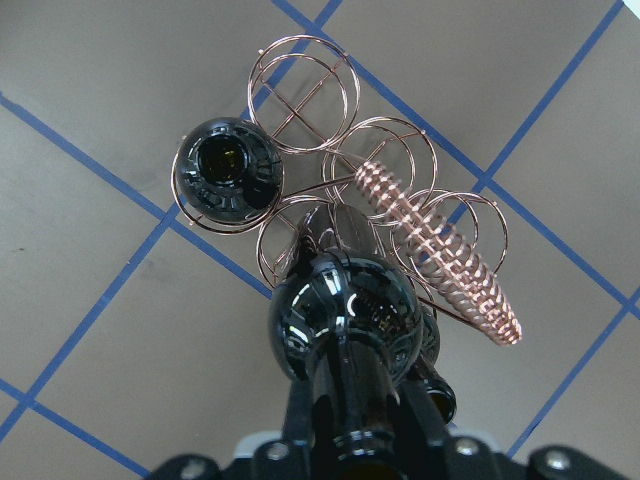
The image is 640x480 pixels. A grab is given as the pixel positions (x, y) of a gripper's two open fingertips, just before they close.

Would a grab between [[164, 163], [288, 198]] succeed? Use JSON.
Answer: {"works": false, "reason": "blocked"}

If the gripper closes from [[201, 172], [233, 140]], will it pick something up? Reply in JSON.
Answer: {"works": false, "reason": "too_narrow"}

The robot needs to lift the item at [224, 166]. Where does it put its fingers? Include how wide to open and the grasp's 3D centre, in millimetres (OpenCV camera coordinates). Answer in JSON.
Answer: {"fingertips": [[225, 235], [239, 106]], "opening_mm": 90, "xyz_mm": [-62, -47, 323]}

